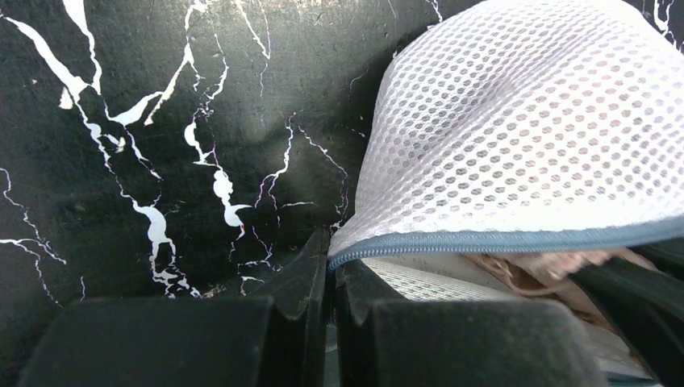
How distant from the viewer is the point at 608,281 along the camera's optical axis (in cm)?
12.1

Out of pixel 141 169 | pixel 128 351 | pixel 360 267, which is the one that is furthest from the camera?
pixel 141 169

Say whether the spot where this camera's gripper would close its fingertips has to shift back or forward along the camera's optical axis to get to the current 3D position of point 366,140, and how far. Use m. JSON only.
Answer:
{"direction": "forward", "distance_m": 0.031}

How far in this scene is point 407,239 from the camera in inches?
3.79

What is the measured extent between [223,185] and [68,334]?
133 millimetres

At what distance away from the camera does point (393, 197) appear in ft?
0.344

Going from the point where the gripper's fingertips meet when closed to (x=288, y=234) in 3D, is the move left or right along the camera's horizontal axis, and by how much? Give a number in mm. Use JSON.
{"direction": "left", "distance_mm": 22}

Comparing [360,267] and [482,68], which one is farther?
[482,68]

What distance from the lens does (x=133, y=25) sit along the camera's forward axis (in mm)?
130

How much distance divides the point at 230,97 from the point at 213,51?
0.064ft

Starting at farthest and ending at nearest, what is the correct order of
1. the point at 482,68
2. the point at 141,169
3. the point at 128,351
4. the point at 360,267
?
the point at 141,169 > the point at 482,68 > the point at 360,267 > the point at 128,351

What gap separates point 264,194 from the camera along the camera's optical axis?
0.169m

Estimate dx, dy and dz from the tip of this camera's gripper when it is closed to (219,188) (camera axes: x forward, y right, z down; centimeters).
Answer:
(1.1, -5.1, -2.2)

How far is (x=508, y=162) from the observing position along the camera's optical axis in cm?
9.7

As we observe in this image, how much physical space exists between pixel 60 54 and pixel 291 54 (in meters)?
0.086

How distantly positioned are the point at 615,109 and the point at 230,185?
0.474ft

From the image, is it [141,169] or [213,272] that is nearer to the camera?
[141,169]

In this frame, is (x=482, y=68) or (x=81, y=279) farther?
(x=81, y=279)

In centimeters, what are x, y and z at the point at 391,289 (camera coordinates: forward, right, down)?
(8.6, 1.4, 2.3)

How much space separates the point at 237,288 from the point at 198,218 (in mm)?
43

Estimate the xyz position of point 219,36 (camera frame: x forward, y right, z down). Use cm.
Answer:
(14.2, -4.8, -6.6)

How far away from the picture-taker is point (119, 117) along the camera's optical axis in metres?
0.138

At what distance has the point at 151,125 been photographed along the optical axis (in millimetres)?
142

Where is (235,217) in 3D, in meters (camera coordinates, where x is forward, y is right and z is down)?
(0.167, -0.048, 0.010)

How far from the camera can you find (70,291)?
0.150 metres

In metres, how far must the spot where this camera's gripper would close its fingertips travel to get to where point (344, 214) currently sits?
0.041
